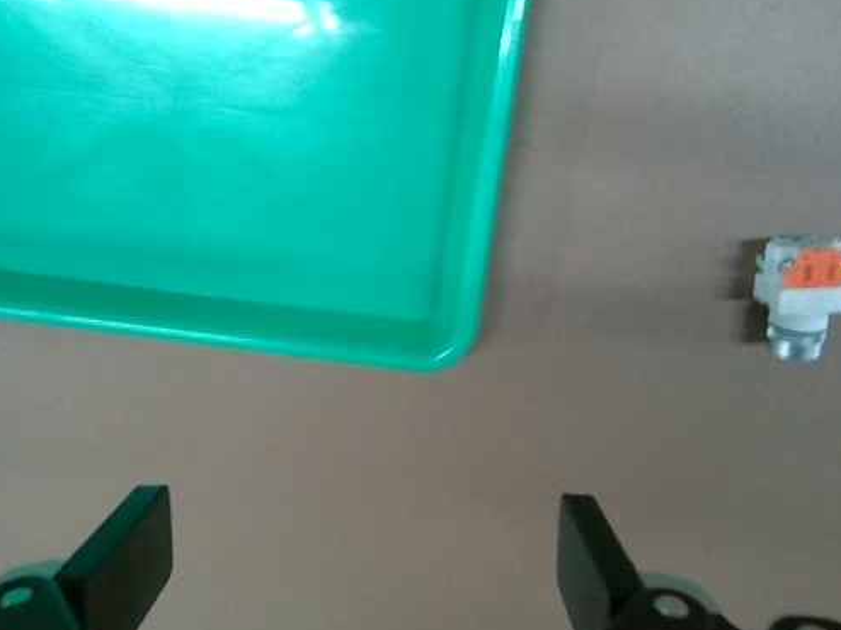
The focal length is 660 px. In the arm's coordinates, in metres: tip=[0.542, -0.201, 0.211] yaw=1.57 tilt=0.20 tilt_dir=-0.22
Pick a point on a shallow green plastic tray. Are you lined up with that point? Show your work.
Shallow green plastic tray: at (176, 103)
Spot straight below the gripper: (404, 287)
Offset right in the picture ≈ -0.118 m
Offset up in the picture ≈ 0.102 m
Picture right, in the arm's axes = (cos(yaw), sin(yaw)) = (cos(1.57), sin(1.57)) = (0.001, 1.000)
Picture up, in the arm's axes = (-sin(yaw), cos(yaw)) = (-1.000, 0.001)
Move = offset right · picture right + offset up · picture up = -0.118 · (0.001, 1.000) + 0.102 · (-1.000, 0.001) = (-0.102, -0.118) m
New position = tip + move = (0.542, -0.201) + (-0.102, -0.118) = (0.440, -0.319) m
Length of the move = √((-0.102)² + (-0.118)²) = 0.156 m
Lined up (within 0.02 m)? 0.156 ≥ 0.02, so no
